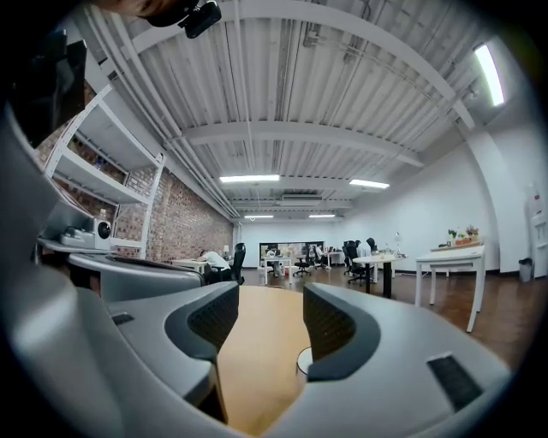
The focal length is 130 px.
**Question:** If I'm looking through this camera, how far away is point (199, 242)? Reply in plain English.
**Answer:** I'd estimate 2.87 meters.

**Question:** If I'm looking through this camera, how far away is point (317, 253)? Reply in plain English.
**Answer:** I'd estimate 4.60 meters.

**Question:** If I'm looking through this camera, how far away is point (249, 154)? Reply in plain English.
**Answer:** I'd estimate 2.40 meters.

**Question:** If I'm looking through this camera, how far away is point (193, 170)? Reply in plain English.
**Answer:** I'd estimate 2.17 meters.

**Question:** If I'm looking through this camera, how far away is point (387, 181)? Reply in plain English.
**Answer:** I'd estimate 3.00 meters.

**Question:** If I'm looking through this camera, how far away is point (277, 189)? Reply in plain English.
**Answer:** I'd estimate 3.91 meters.

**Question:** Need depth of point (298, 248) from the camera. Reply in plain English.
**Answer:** Approximately 4.61 meters.

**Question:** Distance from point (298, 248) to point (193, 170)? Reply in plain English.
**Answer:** Around 4.01 meters, point to point.

